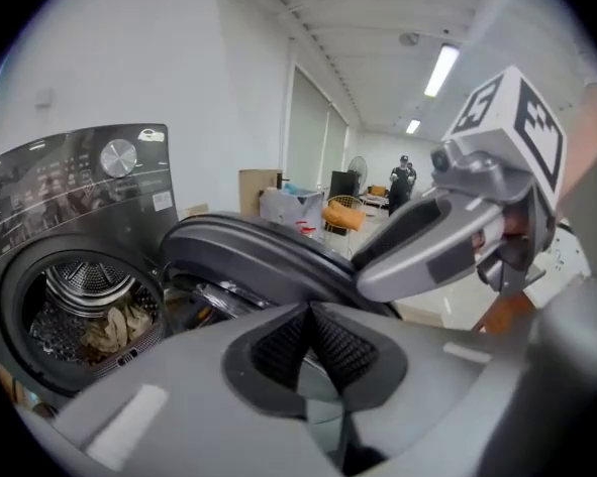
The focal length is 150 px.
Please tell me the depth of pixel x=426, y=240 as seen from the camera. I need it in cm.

7.1

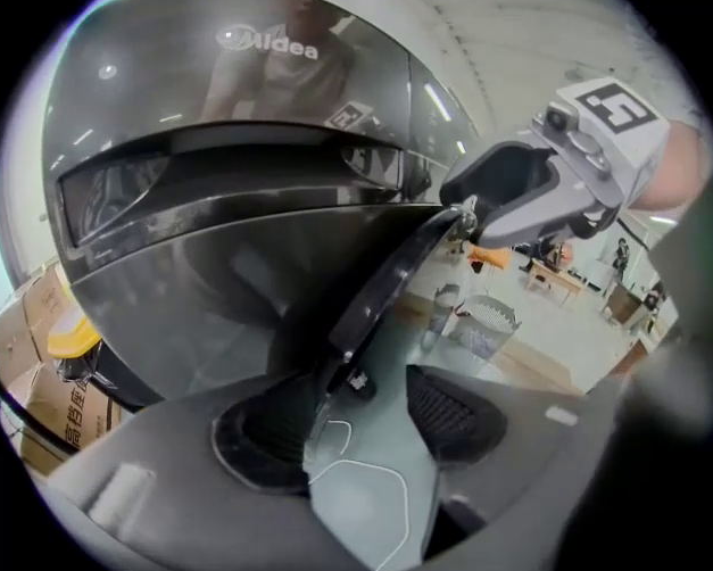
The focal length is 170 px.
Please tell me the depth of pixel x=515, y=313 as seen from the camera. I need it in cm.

77.0

